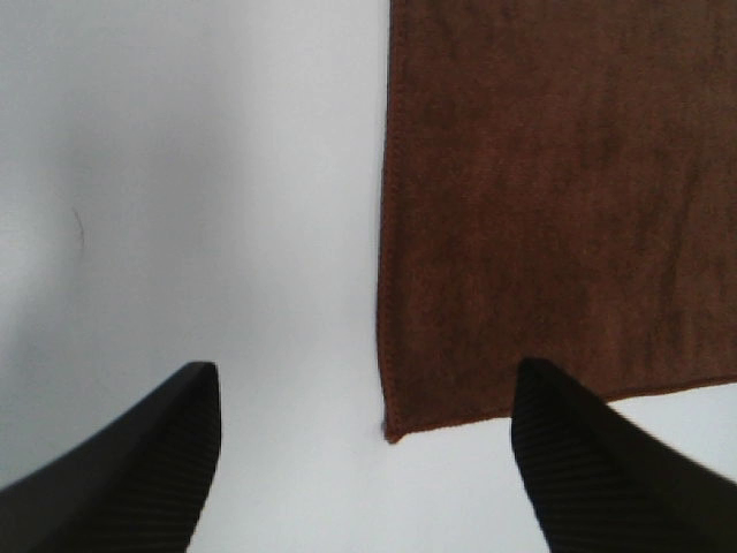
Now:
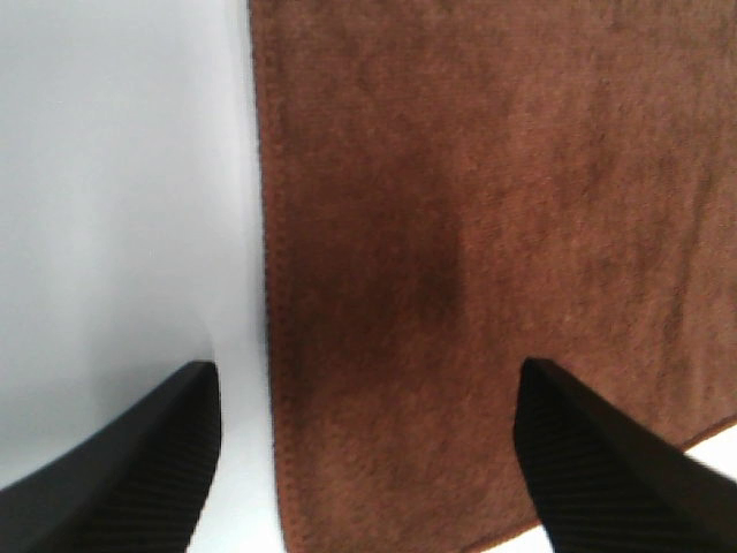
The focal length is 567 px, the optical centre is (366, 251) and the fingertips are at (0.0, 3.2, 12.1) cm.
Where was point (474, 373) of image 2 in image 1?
[514, 273]
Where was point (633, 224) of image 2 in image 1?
[635, 192]
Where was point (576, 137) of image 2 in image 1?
[592, 120]
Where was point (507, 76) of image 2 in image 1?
[545, 69]
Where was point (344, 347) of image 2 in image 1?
[429, 227]
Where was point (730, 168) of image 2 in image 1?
[713, 168]
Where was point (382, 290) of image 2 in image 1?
[456, 195]
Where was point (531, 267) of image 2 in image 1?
[558, 206]
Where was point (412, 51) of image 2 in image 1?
[484, 42]
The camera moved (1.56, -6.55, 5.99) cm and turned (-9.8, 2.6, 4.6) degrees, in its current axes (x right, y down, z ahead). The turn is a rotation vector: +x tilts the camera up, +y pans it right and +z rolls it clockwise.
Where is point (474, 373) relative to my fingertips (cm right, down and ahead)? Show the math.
In image 1: (514, 273)
Lens distortion: small
With the camera's turn undone = (514, 273) rotated by (9.8, -2.6, -4.6) degrees = (485, 165)
Shift in y = 165 − 373 = -208 px
Pixels from centre = 165 − 251 = -86 px
Depth = (focal length × move down − pixels from centre × move ahead) / shift = (567 × (-6.55) − (-86) × 5.99) / (-208) = (-3713.85 − (-515.14)) / (-208) = -3198.71 / (-208) = 15.4 cm
Right of the camera = (x − centre x) × depth / focal length = (474 − 366) × 15.4 / 567 = 2.9 cm
Down from the camera = (y − centre y) × depth / focal length = (373 − 251) × 15.4 / 567 = 3.3 cm
From the fingertips = (right, down, depth) − fingertips = (2.9, 3.3, 15.4) − (0.0, 3.2, 12.1) = (2.9, 0.1, 3.3) cm
Would the fingertips close on that exact spot? no
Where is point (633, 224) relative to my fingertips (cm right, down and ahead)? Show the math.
In image 1: (635, 192)
Lens distortion: small
With the camera's turn undone = (635, 192) rotated by (9.8, -2.6, -4.6) degrees = (604, 72)
Shift in y = 72 − 224 = -152 px
Pixels from centre = 72 − 251 = -179 px
Depth = (focal length × move down − pixels from centre × move ahead) / shift = (567 × (-6.55) − (-179) × 5.99) / (-152) = (-3713.85 − (-1072.21)) / (-152) = -2641.64 / (-152) = 17.4 cm
Right of the camera = (x − centre x) × depth / focal length = (633 − 366) × 17.4 / 567 = 8.2 cm
Down from the camera = (y − centre y) × depth / focal length = (224 − 251) × 17.4 / 567 = -0.8 cm
From the fingertips = (right, down, depth) − fingertips = (8.2, -0.8, 17.4) − (0.0, 3.2, 12.1) = (8.2, -4.0, 5.3) cm
Would the fingertips close on that exact spot? no
